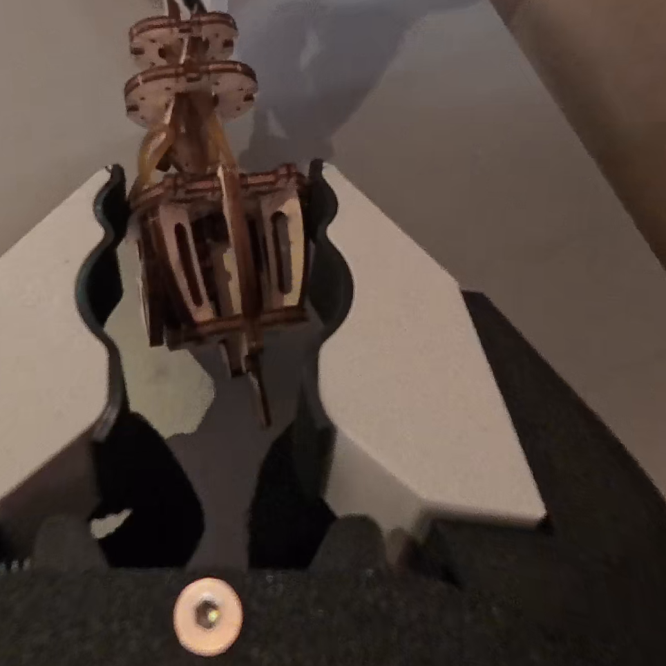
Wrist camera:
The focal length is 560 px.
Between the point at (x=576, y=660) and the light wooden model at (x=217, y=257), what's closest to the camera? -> The point at (x=576, y=660).
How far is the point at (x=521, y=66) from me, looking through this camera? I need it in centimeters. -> 19.2 centimeters.
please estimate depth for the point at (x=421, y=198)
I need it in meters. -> 0.181 meters.
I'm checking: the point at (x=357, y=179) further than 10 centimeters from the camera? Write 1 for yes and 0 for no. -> 1
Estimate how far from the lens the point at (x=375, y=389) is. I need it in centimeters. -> 8.2 centimeters.
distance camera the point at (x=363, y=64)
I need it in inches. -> 7.6 inches.
